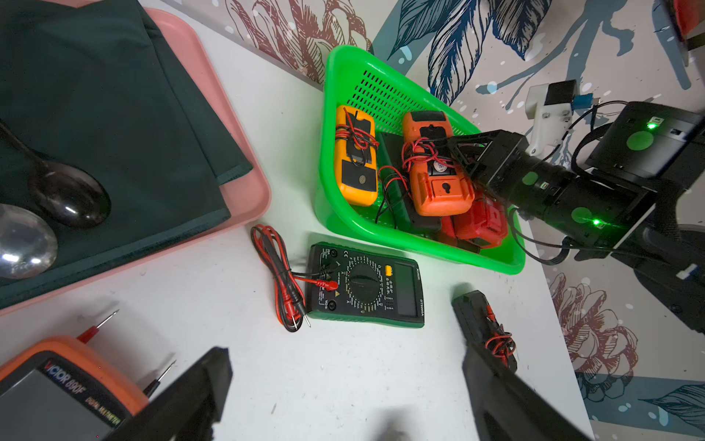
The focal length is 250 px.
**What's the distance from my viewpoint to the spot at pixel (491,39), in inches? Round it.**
Approximately 16 in.

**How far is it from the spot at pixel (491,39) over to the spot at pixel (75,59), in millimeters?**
My estimate is 550 mm.

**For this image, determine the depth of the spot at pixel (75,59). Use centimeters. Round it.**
The spot at pixel (75,59) sits about 23 cm away.

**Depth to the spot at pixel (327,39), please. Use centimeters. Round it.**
41 cm.

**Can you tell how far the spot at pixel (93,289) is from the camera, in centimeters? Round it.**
Approximately 19 cm.

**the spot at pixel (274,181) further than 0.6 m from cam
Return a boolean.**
false

